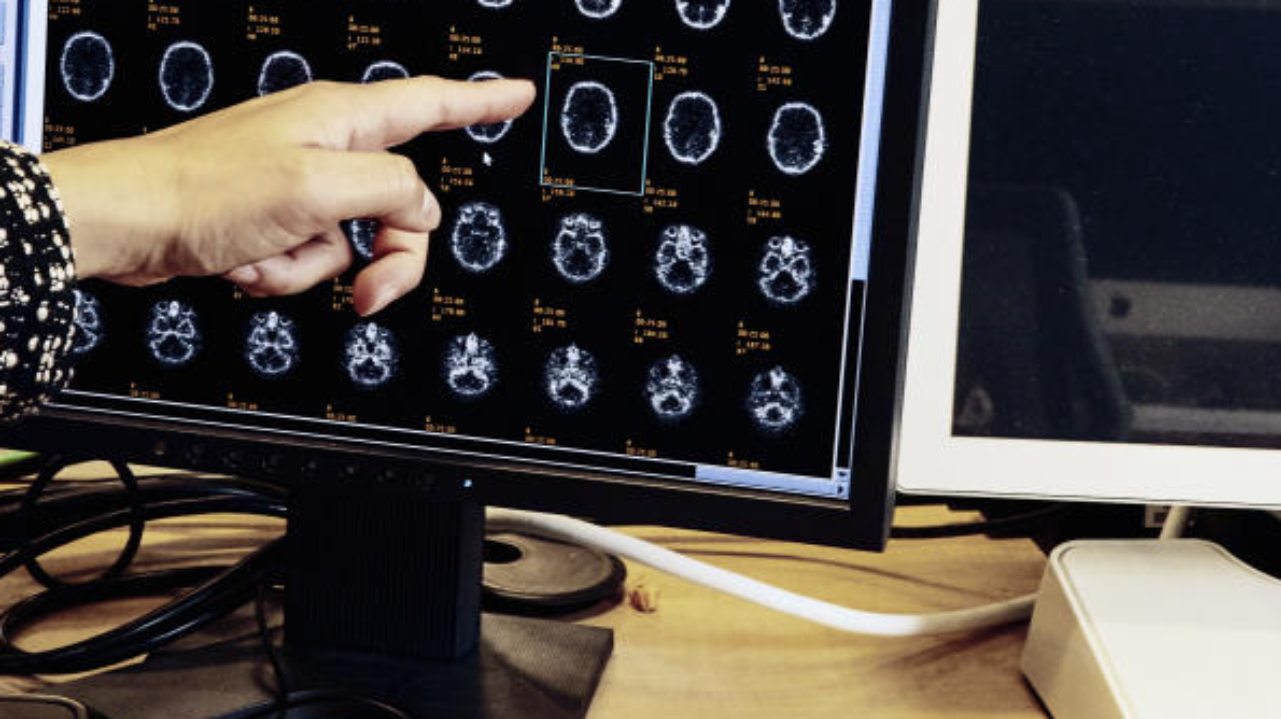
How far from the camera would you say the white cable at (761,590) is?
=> 1.24 meters
